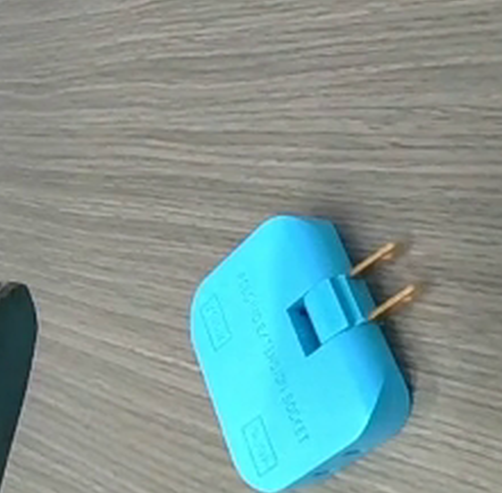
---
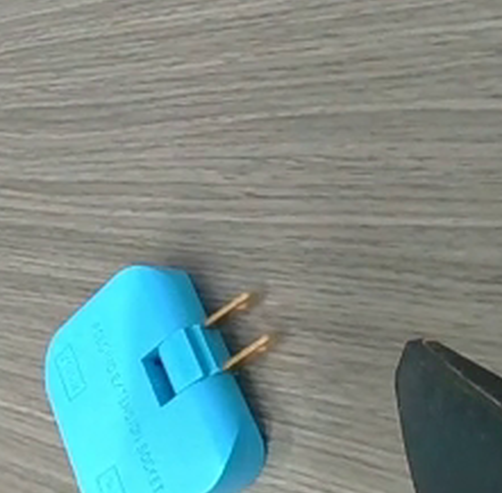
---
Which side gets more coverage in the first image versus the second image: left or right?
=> left
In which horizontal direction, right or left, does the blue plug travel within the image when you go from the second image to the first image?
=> right
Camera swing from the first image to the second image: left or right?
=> right
